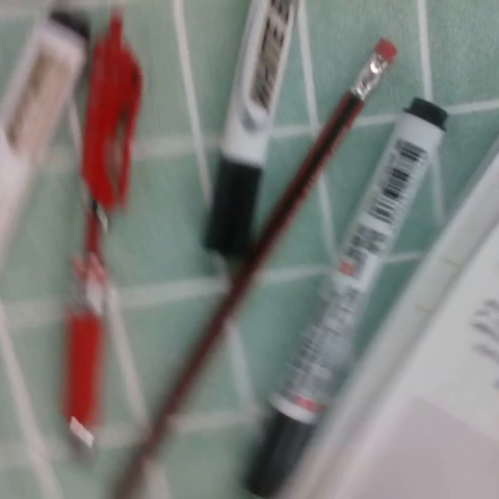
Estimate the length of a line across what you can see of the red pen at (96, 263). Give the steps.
Actual span ≈ 14.3 cm
Edge pixels: (77, 448), (121, 26)
Span in the image = sqrt((121 - 77)^2 + (448 - 26)^2) = 424 px
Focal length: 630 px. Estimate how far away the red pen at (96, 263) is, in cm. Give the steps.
Depth = focal length * actual span / span in the image = 630 * 14.3 / 424 = 21.2 cm
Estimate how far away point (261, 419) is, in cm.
22.2
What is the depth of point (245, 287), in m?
0.211
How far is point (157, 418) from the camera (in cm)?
22.1
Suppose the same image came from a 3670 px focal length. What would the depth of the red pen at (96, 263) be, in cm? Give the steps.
Depth = focal length * actual span / span in the image = 3670 * 14.3 / 424 = 123.8 cm
